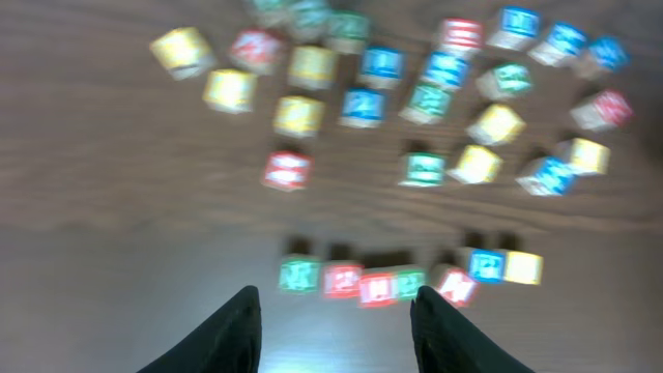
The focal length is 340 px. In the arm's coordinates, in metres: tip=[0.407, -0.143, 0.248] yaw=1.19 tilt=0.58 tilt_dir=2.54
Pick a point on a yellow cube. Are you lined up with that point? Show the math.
Yellow cube: at (297, 119)
Going straight down, the gripper lands at: (297, 244)
Offset right in the picture: about -0.003 m
Offset up in the picture: about 0.121 m
Picture right, in the arm's axes = (cos(yaw), sin(yaw)) = (cos(1.19), sin(1.19)) = (0.372, 0.928)
Picture up, in the arm's axes = (-sin(yaw), cos(yaw)) = (-0.928, 0.372)
Move = offset right * picture right + offset up * picture up = -0.003 * (0.372, 0.928) + 0.121 * (-0.928, 0.372) = (-0.113, 0.042) m
New position = tip + move = (0.407, -0.143) + (-0.113, 0.042) = (0.294, -0.101) m
Distance to move = sqrt((-0.113)^2 + 0.042^2) = 0.121 m
Lined up (within 0.02 m)? 0.121 >= 0.02, so no
